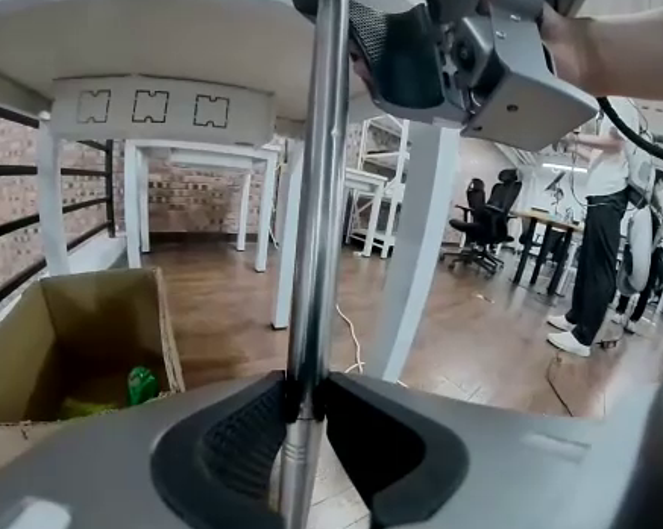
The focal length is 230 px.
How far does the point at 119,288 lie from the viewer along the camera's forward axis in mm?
397

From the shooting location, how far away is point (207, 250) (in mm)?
1492

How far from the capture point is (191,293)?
898mm

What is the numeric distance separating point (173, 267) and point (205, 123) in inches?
40.35

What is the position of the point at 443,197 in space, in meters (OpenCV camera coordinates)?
(0.153, -0.090, 0.295)

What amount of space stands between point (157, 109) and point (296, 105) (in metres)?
0.315

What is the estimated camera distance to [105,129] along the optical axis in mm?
281

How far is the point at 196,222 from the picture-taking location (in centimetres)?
163.2

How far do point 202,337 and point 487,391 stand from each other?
3.196 ft

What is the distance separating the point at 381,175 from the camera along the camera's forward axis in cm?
238.9

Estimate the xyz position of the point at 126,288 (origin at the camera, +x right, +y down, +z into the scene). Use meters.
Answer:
(-0.474, 0.055, 0.408)

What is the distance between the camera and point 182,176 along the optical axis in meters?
1.460

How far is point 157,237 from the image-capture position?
4.846 feet

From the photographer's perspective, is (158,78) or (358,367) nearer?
(158,78)

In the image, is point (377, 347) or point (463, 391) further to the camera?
point (463, 391)

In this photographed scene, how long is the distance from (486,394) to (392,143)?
8.042 feet

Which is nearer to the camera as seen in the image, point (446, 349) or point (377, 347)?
point (377, 347)
